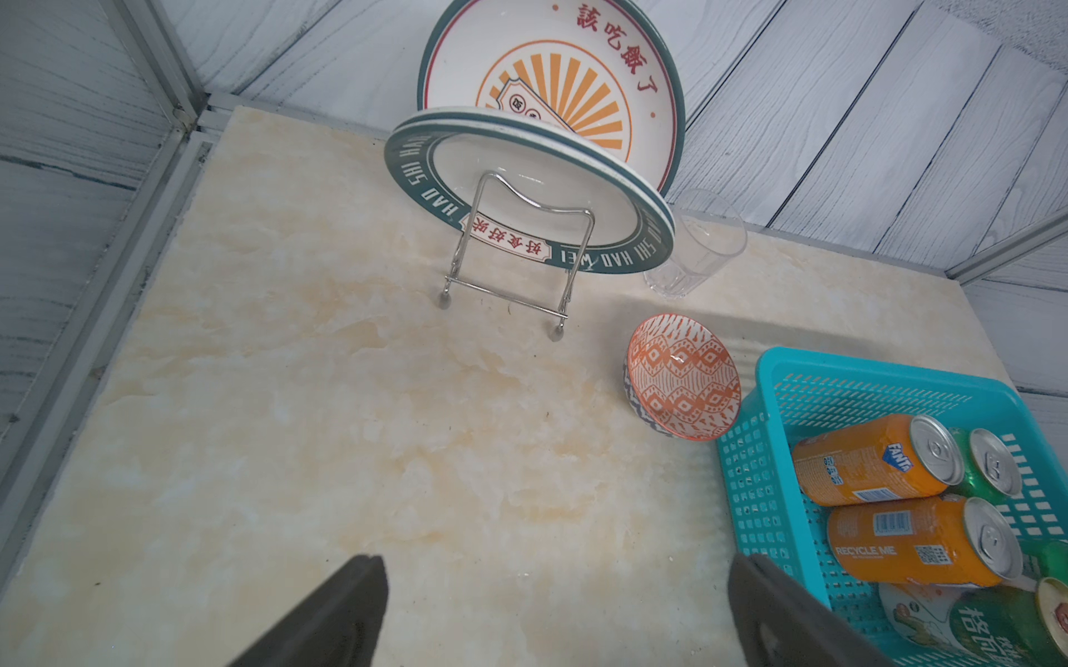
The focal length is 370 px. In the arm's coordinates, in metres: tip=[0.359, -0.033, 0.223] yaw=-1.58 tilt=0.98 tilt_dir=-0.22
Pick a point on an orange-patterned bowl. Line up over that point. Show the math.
Orange-patterned bowl: pixel (680, 373)
Going straight down, the gripper lands at: (460, 560)
Error right in the image ≈ 0.205 m
Error up in the image ≈ 0.156 m
Image right, in the arm's axes = (cos(yaw), sin(yaw)) = (cos(-1.58), sin(-1.58)) = (-0.009, -1.000)
Image up, in the arm's axes = (-sin(yaw), cos(yaw)) = (1.000, -0.009)
Move = error right × image right + error up × image up = 0.205 × (-0.009, -1.000) + 0.156 × (1.000, -0.009) = (0.154, -0.206) m
New position = tip + move = (0.359, -0.033) + (0.154, -0.206) = (0.513, -0.239) m
Distance to move = √(0.154² + (-0.206)²) = 0.257 m
Lined up before the move (within 0.02 m)? 0.257 ≥ 0.02, so no
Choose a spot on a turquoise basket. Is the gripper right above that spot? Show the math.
Turquoise basket: pixel (817, 392)
Going straight down, the gripper lands at: (460, 560)
Error right in the image ≈ 0.313 m
Error up in the image ≈ 0.129 m
Image right, in the arm's axes = (cos(yaw), sin(yaw)) = (cos(-1.58), sin(-1.58)) = (-0.009, -1.000)
Image up, in the arm's axes = (-sin(yaw), cos(yaw)) = (1.000, -0.009)
Move = error right × image right + error up × image up = 0.313 × (-0.009, -1.000) + 0.129 × (1.000, -0.009) = (0.126, -0.314) m
New position = tip + move = (0.359, -0.033) + (0.126, -0.314) = (0.485, -0.347) m
Distance to move = √(0.126² + (-0.314)²) = 0.338 m
Lined up (within 0.02 m)? 0.338 ≥ 0.02, so no
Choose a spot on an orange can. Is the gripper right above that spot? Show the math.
Orange can: pixel (895, 457)
Going straight down, the gripper lands at: (460, 560)
Error right in the image ≈ 0.328 m
Error up in the image ≈ 0.066 m
Image right, in the arm's axes = (cos(yaw), sin(yaw)) = (cos(-1.58), sin(-1.58)) = (-0.009, -1.000)
Image up, in the arm's axes = (-sin(yaw), cos(yaw)) = (1.000, -0.009)
Move = error right × image right + error up × image up = 0.328 × (-0.009, -1.000) + 0.066 × (1.000, -0.009) = (0.063, -0.329) m
New position = tip + move = (0.359, -0.033) + (0.063, -0.329) = (0.422, -0.362) m
Distance to move = √(0.063² + (-0.329)²) = 0.335 m
Lined up (within 0.02 m)? 0.335 ≥ 0.02, so no
